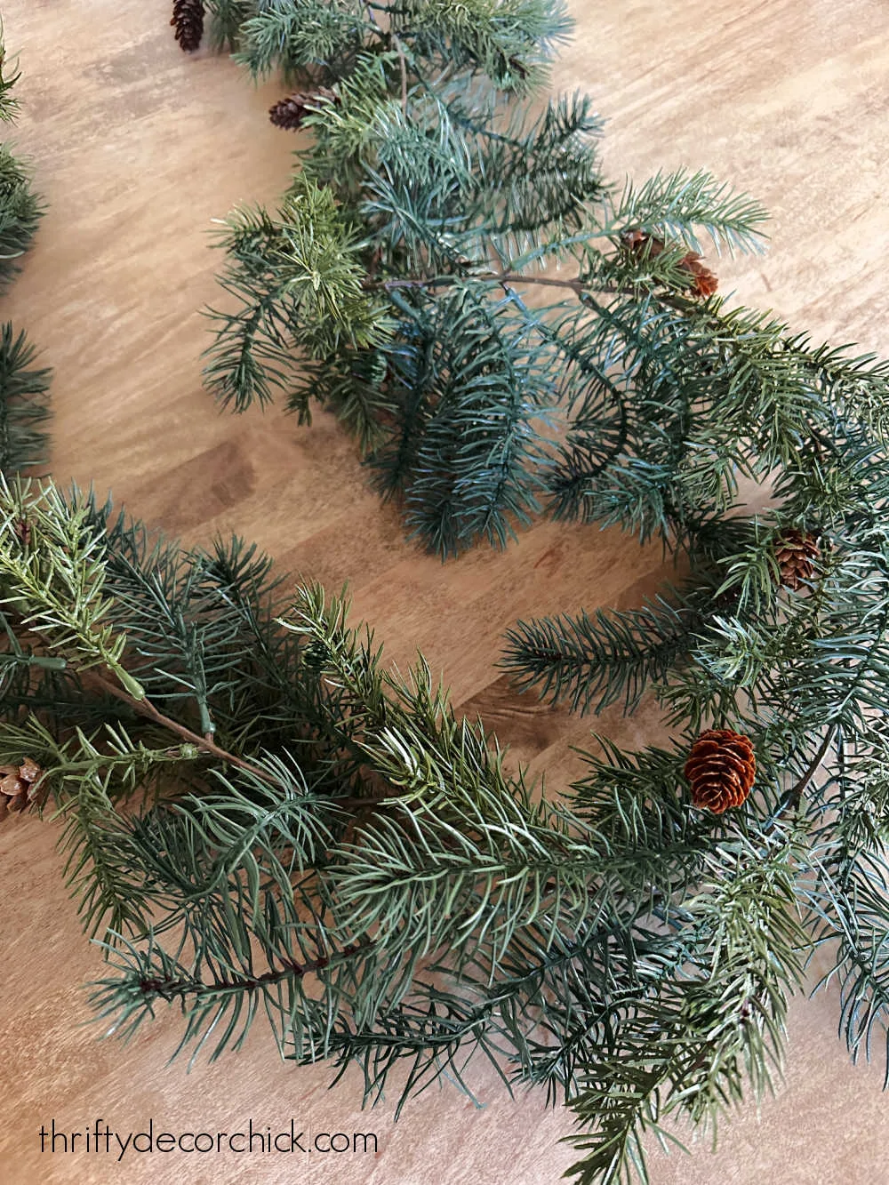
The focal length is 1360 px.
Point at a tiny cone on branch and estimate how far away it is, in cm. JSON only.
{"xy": [685, 263], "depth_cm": 53.5}
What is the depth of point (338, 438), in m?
0.619
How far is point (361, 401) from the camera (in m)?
0.597
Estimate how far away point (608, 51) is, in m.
0.672
